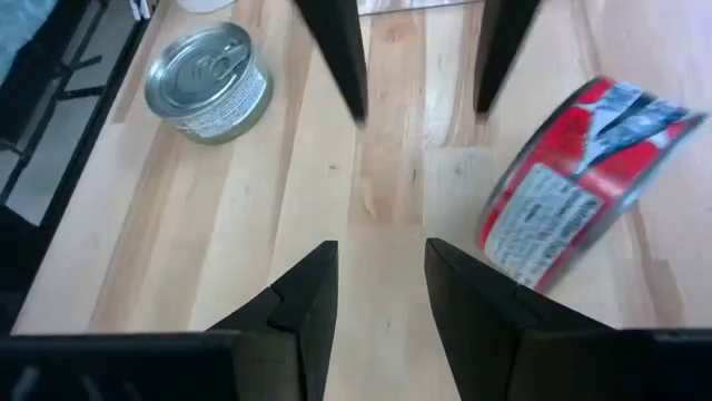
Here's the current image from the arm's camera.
The depth gap between pixel <624, 107> and the farther pixel <358, 203> is 4.1 inches.
Pixel <624, 107> and pixel <218, 144> are 9.2 inches apart.
Going straight from pixel <361, 138> to pixel <673, 26> covers 7.3 inches.
The estimated depth of pixel <361, 138> from the camera is 9.0 inches.
Along the camera's viewing axis, pixel <473, 170> is 7.9 inches out.
The distance from the camera to pixel <218, 144> is 10.2 inches.
Between pixel <358, 203> and pixel <473, 170>, the distance is 2.6 inches.
The camera's distance to pixel <673, 26> comes out to 7.9 inches.
